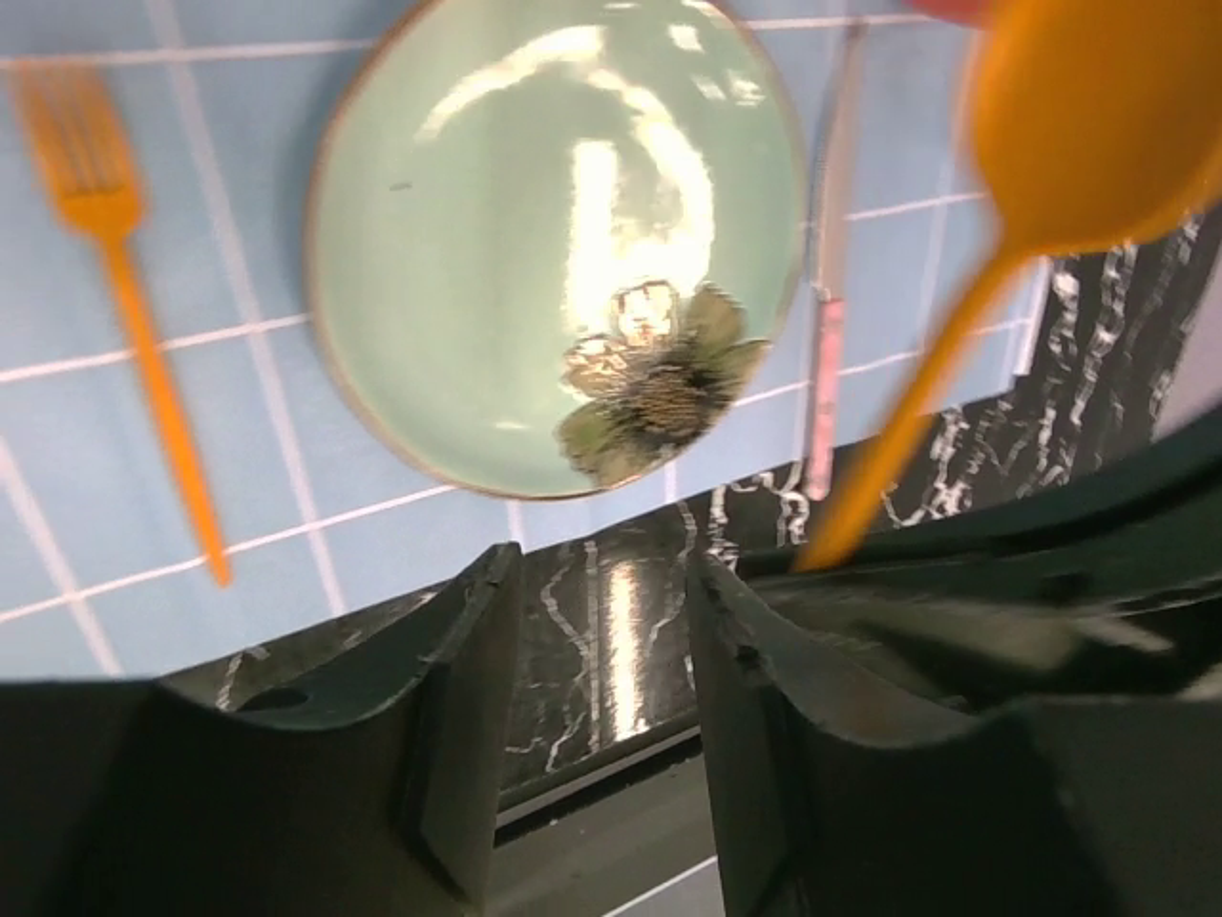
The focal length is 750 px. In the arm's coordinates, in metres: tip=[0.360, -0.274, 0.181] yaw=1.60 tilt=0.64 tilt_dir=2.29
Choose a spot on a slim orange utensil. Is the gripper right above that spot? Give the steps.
Slim orange utensil: pixel (65, 109)
Spot straight below the gripper: (399, 351)
Gap right in the picture ~ -0.080 m
Gap up in the picture ~ 0.078 m
Picture right, in the arm's axes = (cos(yaw), sin(yaw)) = (cos(1.60), sin(1.60)) = (-0.029, 1.000)
Picture up, in the arm's axes = (-sin(yaw), cos(yaw)) = (-1.000, -0.029)
Move = gap right * picture right + gap up * picture up = -0.080 * (-0.029, 1.000) + 0.078 * (-1.000, -0.029) = (-0.076, -0.082) m
Goal = tip + move = (0.360, -0.274) + (-0.076, -0.082) = (0.284, -0.356) m
Length of the move = sqrt((-0.076)**2 + (-0.082)**2) = 0.112 m
Lined up (within 0.02 m)? 0.112 >= 0.02, so no
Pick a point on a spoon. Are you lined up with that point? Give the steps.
Spoon: pixel (1093, 94)
Spot straight below the gripper: (399, 351)
Gap right in the picture ~ 0.066 m
Gap up in the picture ~ 0.085 m
Picture right, in the arm's axes = (cos(yaw), sin(yaw)) = (cos(1.60), sin(1.60)) = (-0.029, 1.000)
Picture up, in the arm's axes = (-sin(yaw), cos(yaw)) = (-1.000, -0.029)
Move = gap right * picture right + gap up * picture up = 0.066 * (-0.029, 1.000) + 0.085 * (-1.000, -0.029) = (-0.087, 0.064) m
Goal = tip + move = (0.360, -0.274) + (-0.087, 0.064) = (0.273, -0.210) m
Length of the move = sqrt((-0.087)**2 + 0.064**2) = 0.108 m
Lined up (within 0.02 m)? 0.108 >= 0.02, so no
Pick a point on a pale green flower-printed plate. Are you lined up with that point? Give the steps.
Pale green flower-printed plate: pixel (558, 195)
Spot straight below the gripper: (399, 351)
Gap right in the picture ~ 0.065 m
Gap up in the picture ~ 0.049 m
Picture right, in the arm's axes = (cos(yaw), sin(yaw)) = (cos(1.60), sin(1.60)) = (-0.029, 1.000)
Picture up, in the arm's axes = (-sin(yaw), cos(yaw)) = (-1.000, -0.029)
Move = gap right * picture right + gap up * picture up = 0.065 * (-0.029, 1.000) + 0.049 * (-1.000, -0.029) = (-0.051, 0.064) m
Goal = tip + move = (0.360, -0.274) + (-0.051, 0.064) = (0.309, -0.210) m
Length of the move = sqrt((-0.051)**2 + 0.064**2) = 0.082 m
Lined up (within 0.02 m)? 0.082 >= 0.02, so no
